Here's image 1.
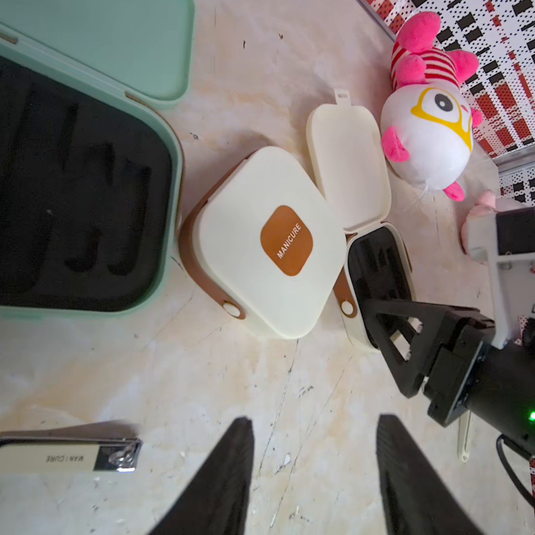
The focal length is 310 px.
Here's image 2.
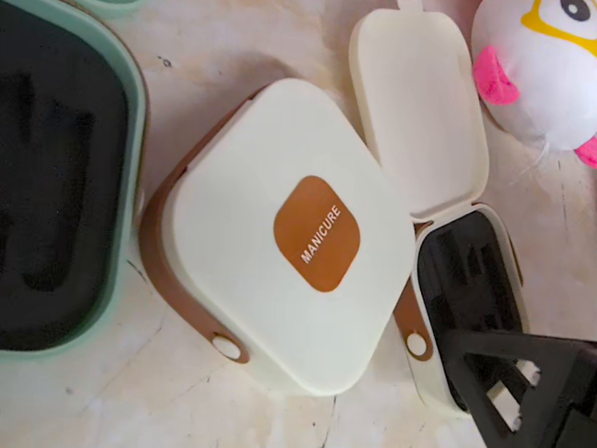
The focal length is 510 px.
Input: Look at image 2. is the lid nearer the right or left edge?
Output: right
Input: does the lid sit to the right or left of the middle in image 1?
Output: right
